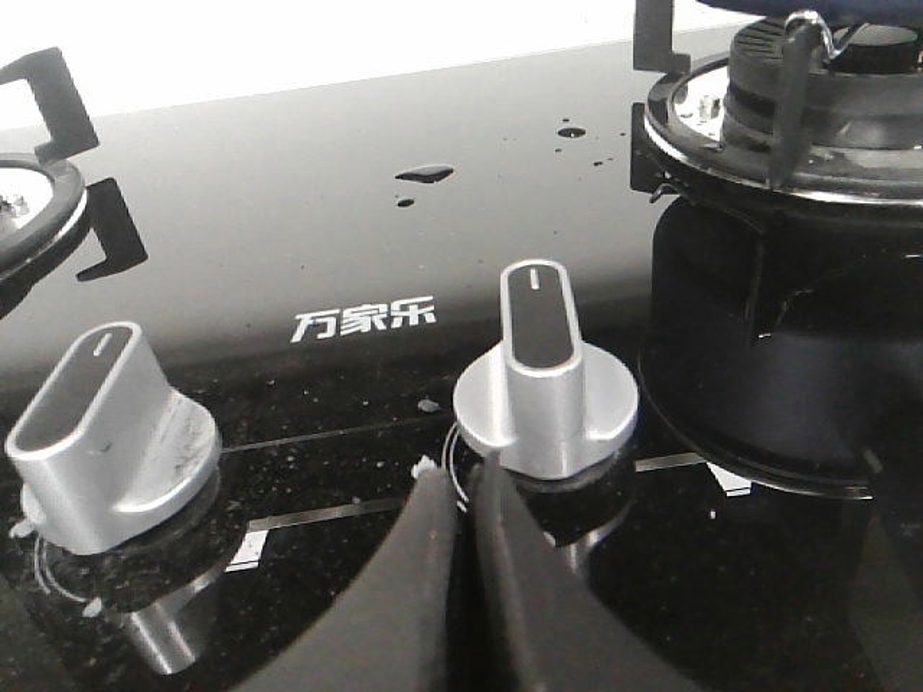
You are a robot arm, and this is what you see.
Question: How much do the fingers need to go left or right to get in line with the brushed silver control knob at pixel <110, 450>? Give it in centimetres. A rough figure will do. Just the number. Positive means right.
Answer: -7

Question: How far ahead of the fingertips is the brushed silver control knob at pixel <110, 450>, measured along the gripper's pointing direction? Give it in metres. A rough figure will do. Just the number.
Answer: 0.03

